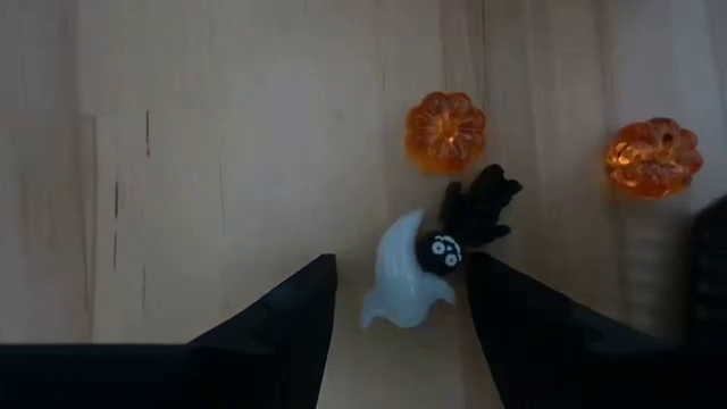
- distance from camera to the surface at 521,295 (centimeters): 8
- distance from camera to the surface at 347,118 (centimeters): 11
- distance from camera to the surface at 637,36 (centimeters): 11
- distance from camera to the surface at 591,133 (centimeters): 11
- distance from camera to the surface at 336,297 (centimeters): 11
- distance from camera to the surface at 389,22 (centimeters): 11
